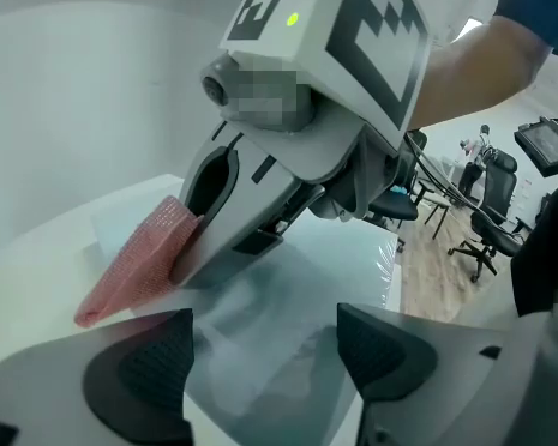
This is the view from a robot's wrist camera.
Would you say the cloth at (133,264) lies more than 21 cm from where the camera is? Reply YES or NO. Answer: NO.
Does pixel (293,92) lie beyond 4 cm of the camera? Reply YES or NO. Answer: YES.
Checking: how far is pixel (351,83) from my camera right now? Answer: 5.4 cm.
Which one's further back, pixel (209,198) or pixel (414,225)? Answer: Pixel (414,225).
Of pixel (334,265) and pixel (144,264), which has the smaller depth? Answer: Pixel (144,264).
